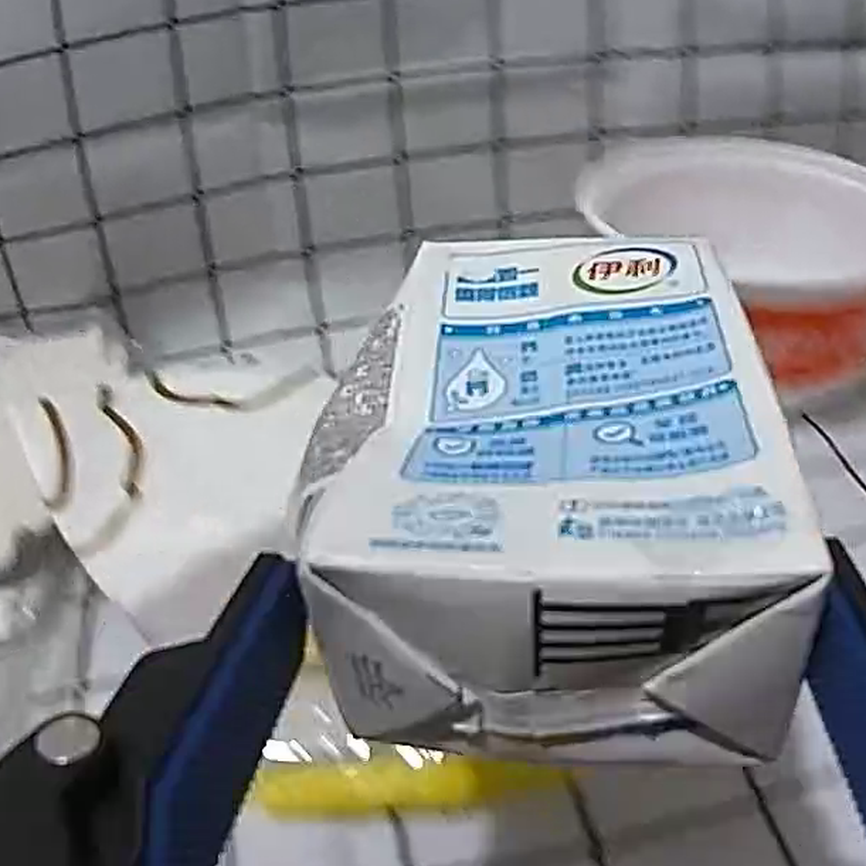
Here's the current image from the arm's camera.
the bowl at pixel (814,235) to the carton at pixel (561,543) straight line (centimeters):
32.7
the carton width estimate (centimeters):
6.8
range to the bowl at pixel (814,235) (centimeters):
39.6
